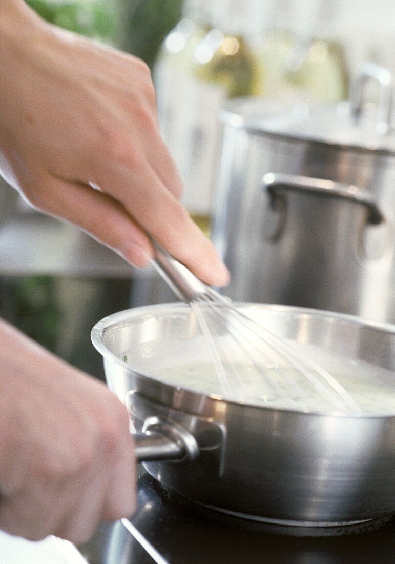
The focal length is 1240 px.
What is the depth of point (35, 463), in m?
0.569
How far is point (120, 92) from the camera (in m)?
0.742
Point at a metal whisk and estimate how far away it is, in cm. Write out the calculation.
Position in the image: (250, 349)
Endpoints: (154, 265), (357, 410)
Span in pixels = sqrt((357 - 154)^2 + (410 - 265)^2) = 249 px
True span ≈ 15.5 cm
Distance from the camera = focal length * true span / span in pixels = 1240 * 15.5 / 249 = 77.2 cm
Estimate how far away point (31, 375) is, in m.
0.586
